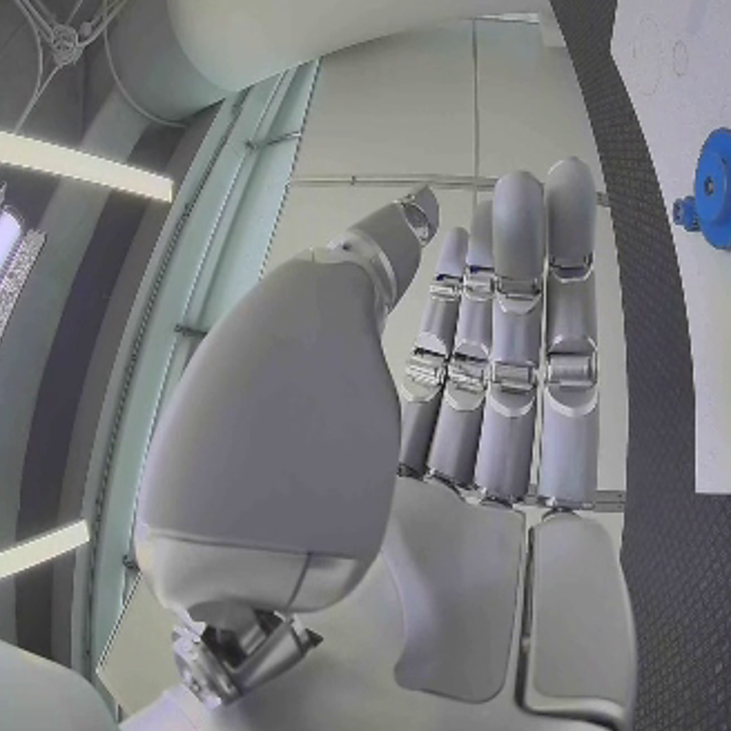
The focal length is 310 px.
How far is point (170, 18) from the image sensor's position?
0.951 m

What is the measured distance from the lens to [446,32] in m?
1.163

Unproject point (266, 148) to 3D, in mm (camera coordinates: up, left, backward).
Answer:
(1129, 667, -1724)

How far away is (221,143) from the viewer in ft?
5.294

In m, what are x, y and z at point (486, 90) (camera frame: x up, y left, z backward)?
(0.962, -0.552, -1.053)

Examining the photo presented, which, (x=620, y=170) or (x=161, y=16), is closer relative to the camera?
(x=620, y=170)

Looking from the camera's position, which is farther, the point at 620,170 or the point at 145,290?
the point at 145,290

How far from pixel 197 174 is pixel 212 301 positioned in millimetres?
630

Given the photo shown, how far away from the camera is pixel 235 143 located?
1701 millimetres

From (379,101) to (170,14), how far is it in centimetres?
122.0

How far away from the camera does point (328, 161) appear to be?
131.4 cm

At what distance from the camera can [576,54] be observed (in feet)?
1.030

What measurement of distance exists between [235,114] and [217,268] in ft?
2.876

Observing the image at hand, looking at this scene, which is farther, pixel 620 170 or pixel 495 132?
pixel 495 132

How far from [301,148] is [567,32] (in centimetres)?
133.8

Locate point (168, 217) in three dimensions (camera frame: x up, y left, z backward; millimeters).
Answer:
(596, 1065, -1341)

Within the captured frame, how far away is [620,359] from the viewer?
31.65 inches

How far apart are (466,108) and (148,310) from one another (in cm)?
180.1

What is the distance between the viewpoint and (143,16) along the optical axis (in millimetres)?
906

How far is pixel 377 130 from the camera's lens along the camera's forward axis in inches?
48.62

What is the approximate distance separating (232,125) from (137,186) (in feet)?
2.851
